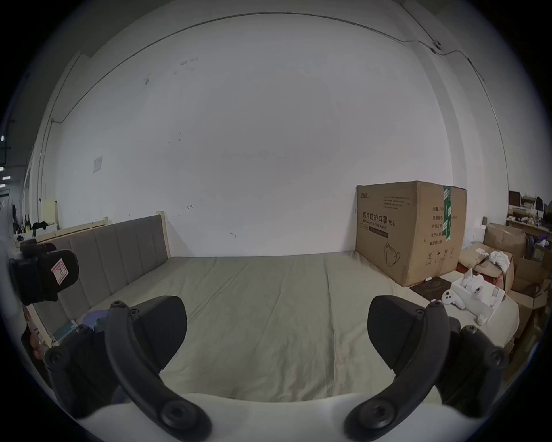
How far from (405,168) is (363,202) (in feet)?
1.90

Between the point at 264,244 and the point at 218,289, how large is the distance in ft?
1.70

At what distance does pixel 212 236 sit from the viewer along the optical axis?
3.767 feet

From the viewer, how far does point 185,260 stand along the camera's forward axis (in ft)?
3.50

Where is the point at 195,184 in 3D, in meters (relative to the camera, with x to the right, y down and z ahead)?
(-0.596, -0.273, 1.093)

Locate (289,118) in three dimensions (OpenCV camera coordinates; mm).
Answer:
(96, -736, 1020)

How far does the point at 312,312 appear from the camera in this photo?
0.53m

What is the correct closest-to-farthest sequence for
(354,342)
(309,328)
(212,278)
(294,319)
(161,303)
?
(161,303), (354,342), (309,328), (294,319), (212,278)

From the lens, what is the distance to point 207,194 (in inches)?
43.51

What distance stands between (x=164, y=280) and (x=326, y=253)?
1075mm

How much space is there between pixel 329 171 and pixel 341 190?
16.3cm

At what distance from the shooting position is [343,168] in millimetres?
1074

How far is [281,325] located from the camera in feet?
1.54

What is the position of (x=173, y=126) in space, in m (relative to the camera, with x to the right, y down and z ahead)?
(-0.835, -0.775, 1.019)

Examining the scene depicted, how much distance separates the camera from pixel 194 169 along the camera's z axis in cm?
107.6

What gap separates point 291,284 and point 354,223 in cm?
71.2

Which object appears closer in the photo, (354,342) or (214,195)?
(354,342)

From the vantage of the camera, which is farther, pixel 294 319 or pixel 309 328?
pixel 294 319

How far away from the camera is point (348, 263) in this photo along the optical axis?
93.4 centimetres

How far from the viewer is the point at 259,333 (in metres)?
0.44

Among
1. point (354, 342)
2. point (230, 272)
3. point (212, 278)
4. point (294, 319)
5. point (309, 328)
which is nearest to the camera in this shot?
point (354, 342)

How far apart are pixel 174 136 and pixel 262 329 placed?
1404 millimetres
